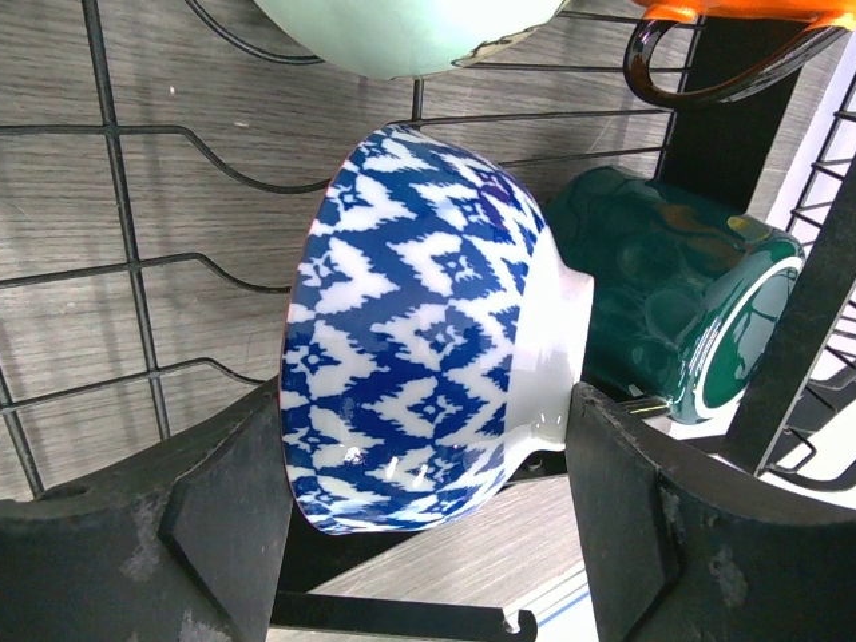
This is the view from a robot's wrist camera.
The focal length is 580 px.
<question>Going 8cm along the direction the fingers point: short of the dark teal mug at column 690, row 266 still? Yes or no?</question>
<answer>no</answer>
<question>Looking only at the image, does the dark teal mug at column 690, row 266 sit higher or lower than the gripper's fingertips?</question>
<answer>higher</answer>
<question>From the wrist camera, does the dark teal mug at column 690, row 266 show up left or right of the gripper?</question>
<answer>right</answer>
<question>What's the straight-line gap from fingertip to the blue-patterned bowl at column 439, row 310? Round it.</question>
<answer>4cm</answer>
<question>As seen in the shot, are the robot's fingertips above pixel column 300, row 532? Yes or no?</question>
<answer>yes</answer>
